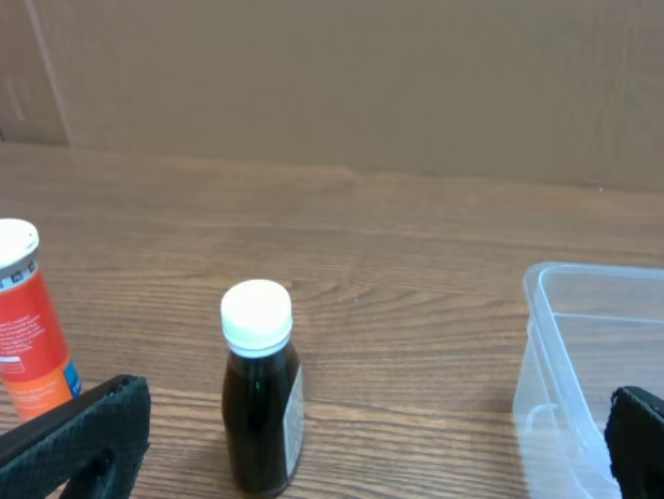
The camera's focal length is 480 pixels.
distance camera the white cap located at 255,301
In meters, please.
I'd estimate 0.208 m.
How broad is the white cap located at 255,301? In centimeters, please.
2.8 cm or so.
